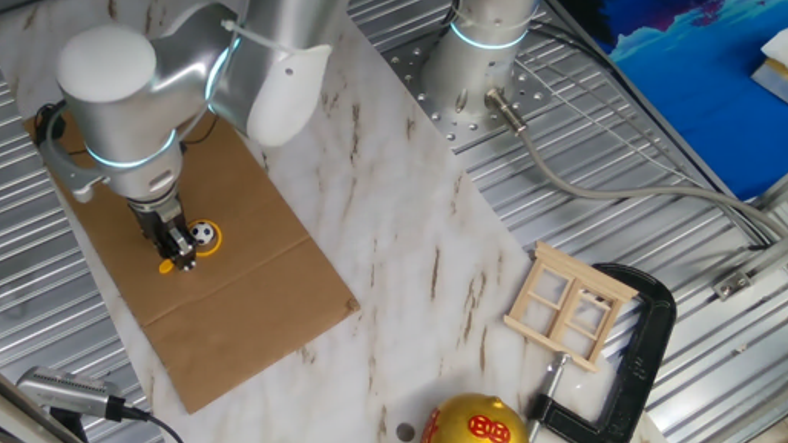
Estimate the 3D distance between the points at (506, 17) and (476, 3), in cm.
4.9
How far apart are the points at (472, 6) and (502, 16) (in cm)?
4.4
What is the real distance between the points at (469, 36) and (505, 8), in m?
0.079
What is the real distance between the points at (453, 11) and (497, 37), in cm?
8.1
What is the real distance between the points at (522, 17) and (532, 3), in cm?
2.4
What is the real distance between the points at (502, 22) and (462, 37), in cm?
7.3
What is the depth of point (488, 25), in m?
1.037
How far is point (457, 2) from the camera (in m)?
1.057
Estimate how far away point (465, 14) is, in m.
1.049
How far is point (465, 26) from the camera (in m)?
1.065
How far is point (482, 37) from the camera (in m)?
1.062
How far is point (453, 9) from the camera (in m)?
1.081
